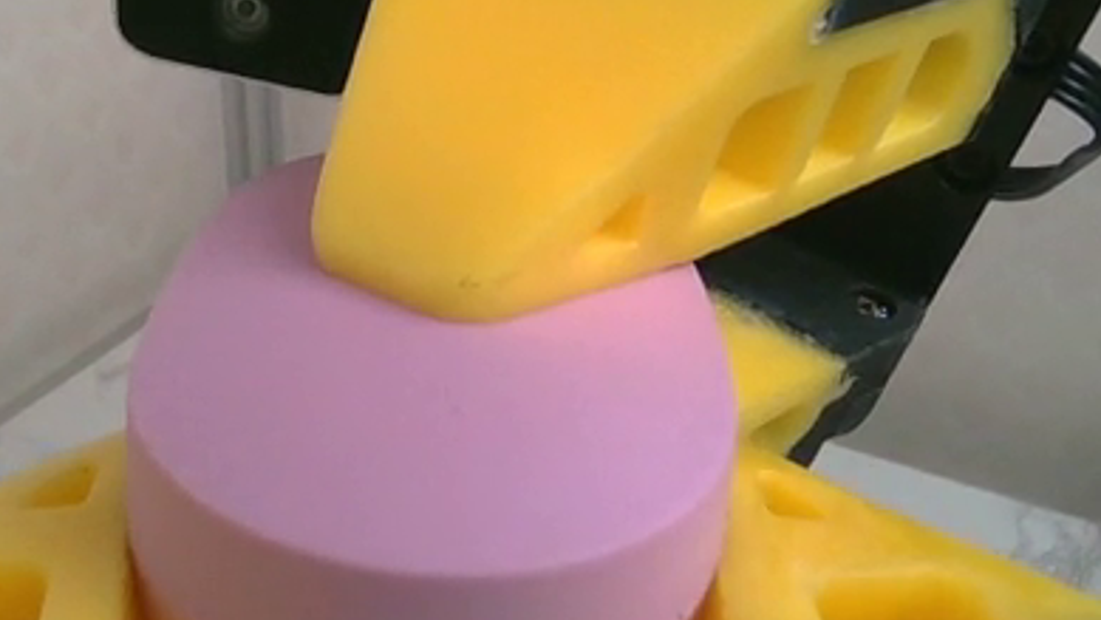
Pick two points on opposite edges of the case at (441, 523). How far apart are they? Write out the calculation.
Real size ≈ 3.6 cm
Edges: (128, 432), (702, 599)
Size in pixels = √((702 - 128)² + (599 - 432)²) = 598 px
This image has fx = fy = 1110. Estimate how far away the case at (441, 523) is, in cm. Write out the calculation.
Depth = focal length · real size / size in pixels = 1110 · 3.6 / 598 = 6.7 cm
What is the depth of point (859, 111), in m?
0.089
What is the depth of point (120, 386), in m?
0.732
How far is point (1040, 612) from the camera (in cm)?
6.5
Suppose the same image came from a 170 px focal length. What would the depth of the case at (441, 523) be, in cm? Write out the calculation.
Depth = focal length · real size / size in pixels = 170 · 3.6 / 598 = 1.0 cm
